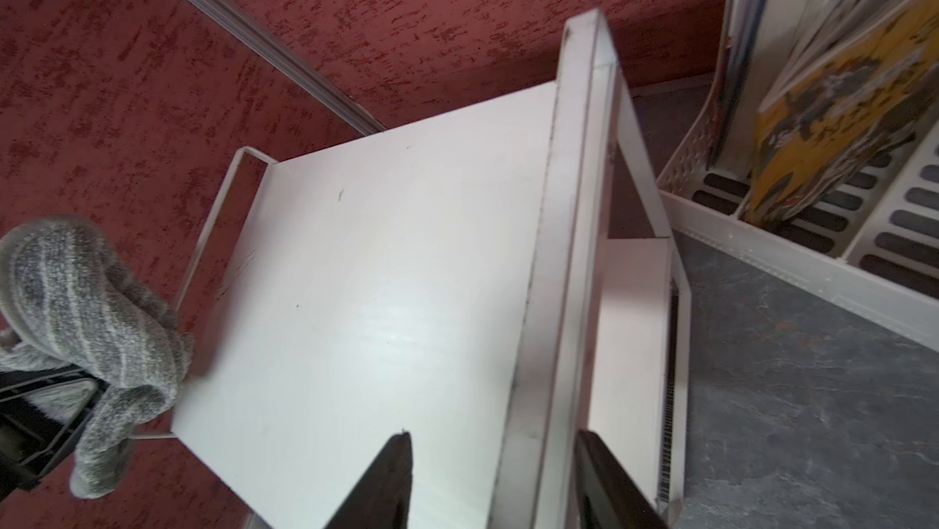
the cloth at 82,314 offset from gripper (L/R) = left 222 millimetres
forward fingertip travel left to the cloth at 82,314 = 92 millimetres
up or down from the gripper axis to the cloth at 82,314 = down
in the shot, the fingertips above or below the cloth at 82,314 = below
